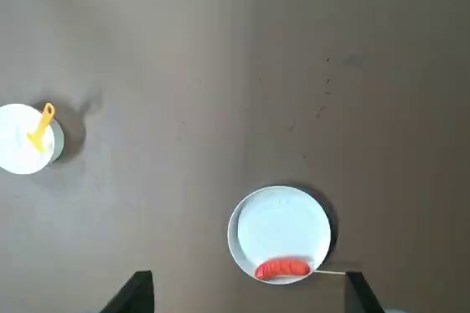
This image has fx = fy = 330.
Input: how far sideways is the plate @ column 281, row 228 from the tool tip
A. right 2.8 centimetres B. left 2.8 centimetres
Output: A
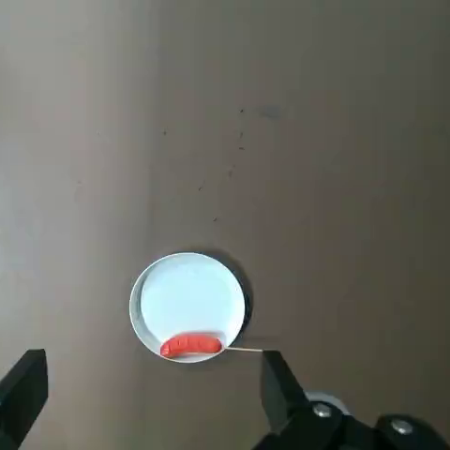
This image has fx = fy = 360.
Input: how far sideways is the flat white plate @ column 188, row 292 from the tool tip
A. left 2.7 centimetres B. right 2.7 centimetres
Output: B
